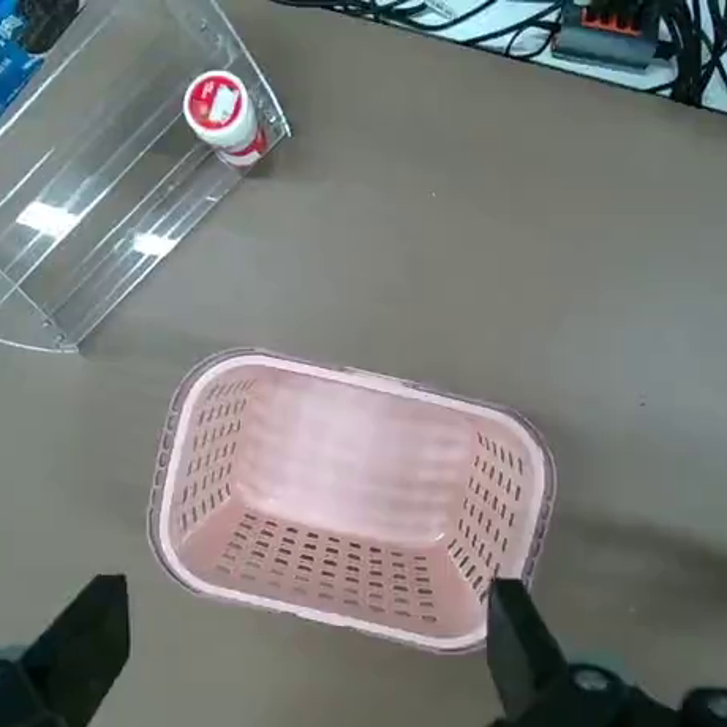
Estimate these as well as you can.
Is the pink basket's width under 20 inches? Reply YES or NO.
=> YES
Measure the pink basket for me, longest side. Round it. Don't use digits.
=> twelve inches
